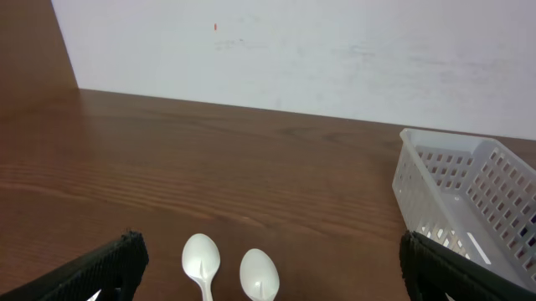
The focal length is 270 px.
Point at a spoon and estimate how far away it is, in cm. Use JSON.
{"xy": [199, 252], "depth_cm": 28.7}
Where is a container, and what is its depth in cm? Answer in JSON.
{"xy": [464, 183], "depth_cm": 39.5}
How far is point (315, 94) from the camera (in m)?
0.60
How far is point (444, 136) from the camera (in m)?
0.37
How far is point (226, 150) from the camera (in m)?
0.47
